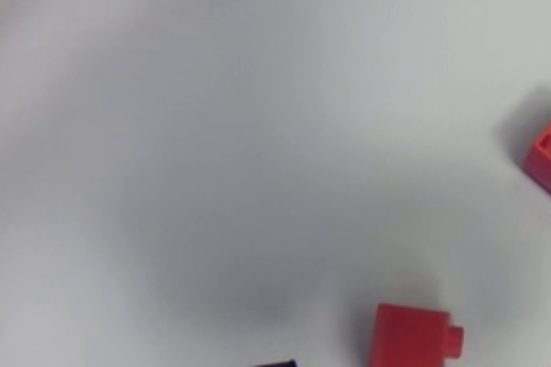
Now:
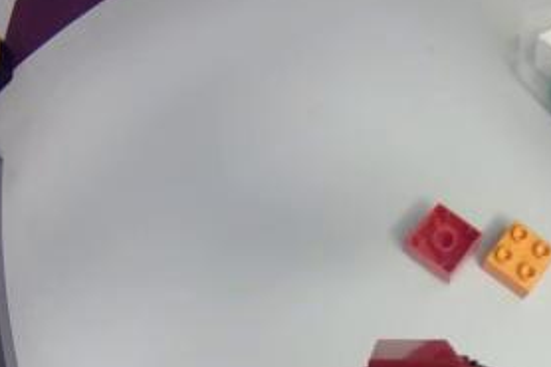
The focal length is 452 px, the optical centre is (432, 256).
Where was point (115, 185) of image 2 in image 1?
[79, 65]
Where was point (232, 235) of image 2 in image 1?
[232, 124]
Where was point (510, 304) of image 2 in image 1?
out of view
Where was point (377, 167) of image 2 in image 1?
[473, 34]
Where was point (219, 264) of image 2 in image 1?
[206, 170]
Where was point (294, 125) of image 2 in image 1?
out of view
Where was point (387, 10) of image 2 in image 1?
out of view
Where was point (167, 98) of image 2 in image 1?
out of view
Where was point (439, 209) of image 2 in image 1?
out of view
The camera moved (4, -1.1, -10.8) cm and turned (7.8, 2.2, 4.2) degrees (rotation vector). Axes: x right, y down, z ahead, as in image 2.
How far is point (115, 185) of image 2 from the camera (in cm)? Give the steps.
In image 1: (79, 65)
Lens distortion: too large to triangulate
Depth ≈ 28.5 cm
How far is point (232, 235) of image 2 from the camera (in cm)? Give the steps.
In image 1: (232, 124)
Lens distortion: too large to triangulate
Depth ≈ 27.4 cm
